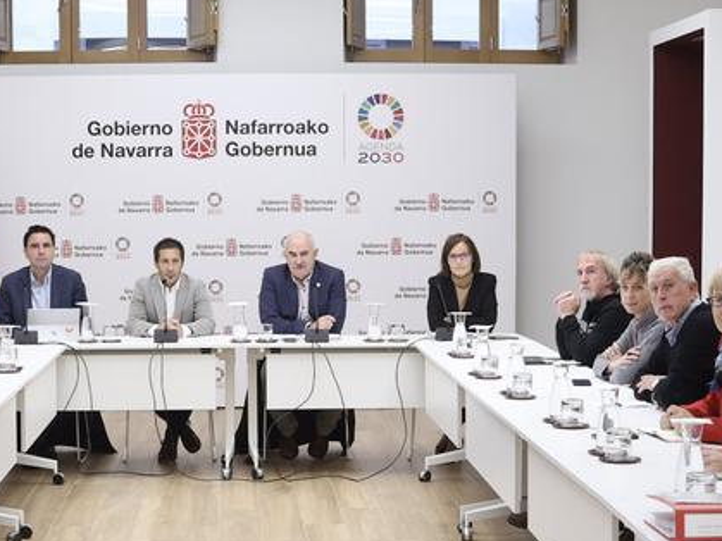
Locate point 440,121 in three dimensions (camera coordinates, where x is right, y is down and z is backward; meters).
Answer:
(0.52, -0.99, -10.63)

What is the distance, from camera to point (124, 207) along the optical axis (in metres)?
10.5

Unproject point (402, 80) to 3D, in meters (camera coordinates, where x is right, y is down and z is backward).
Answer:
(0.27, -1.26, -10.60)

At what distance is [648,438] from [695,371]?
0.98 m

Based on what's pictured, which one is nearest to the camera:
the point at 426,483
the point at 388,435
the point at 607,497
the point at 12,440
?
the point at 607,497

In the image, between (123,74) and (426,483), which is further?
(123,74)

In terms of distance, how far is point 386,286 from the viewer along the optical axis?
35.1ft

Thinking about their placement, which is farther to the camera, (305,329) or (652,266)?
(305,329)

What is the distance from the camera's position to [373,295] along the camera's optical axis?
35.0ft

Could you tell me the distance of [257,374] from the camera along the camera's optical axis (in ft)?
27.7

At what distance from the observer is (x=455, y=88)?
10626 mm

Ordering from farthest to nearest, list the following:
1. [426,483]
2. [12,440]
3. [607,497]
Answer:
[426,483], [12,440], [607,497]

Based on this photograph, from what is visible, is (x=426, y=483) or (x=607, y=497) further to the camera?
(x=426, y=483)

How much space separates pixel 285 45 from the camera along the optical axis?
11.0 metres

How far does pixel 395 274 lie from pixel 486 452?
411cm

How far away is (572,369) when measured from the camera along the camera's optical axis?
7.14 metres

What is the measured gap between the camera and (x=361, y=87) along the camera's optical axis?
34.8 feet

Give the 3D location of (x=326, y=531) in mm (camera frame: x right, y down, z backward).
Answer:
(-152, 1157, -6910)

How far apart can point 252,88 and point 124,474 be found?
3.28m

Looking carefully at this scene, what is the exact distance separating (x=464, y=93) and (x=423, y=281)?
128 cm

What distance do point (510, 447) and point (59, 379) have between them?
9.71ft

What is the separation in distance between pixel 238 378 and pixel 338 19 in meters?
3.54

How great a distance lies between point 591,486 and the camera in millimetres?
4450
